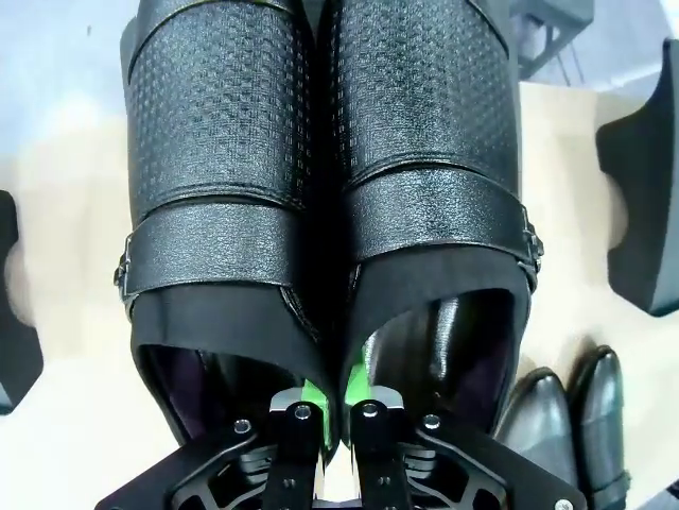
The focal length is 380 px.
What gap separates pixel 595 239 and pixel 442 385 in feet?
0.945

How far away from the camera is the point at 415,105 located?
108mm

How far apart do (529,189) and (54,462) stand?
1.758 ft

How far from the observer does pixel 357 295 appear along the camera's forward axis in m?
0.109

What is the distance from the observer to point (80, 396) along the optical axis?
27.7 centimetres

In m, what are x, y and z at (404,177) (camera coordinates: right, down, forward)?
(0.019, -0.023, 0.106)

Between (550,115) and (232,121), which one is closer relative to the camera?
(232,121)

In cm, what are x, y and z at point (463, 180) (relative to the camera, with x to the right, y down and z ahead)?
(3.6, -2.3, 10.6)

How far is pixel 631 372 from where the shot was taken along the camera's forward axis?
345 millimetres

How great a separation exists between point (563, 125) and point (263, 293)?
33.8cm

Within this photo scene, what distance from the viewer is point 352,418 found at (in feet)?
0.338

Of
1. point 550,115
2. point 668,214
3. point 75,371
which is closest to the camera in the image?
point 668,214

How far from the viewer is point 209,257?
0.098 m

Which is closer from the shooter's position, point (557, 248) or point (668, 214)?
point (668, 214)

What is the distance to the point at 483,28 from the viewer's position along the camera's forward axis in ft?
0.361

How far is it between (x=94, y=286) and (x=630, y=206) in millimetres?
476

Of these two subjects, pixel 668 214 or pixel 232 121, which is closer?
pixel 232 121

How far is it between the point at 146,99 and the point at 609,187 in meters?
0.396

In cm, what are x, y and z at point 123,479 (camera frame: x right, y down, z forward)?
(-20.9, 21.2, 28.9)

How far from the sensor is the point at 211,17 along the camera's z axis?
0.100 meters

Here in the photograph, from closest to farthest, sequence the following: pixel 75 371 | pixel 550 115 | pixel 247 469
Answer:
1. pixel 247 469
2. pixel 75 371
3. pixel 550 115

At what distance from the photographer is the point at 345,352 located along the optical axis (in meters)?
0.112

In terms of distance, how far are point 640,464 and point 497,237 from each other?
22.04 inches
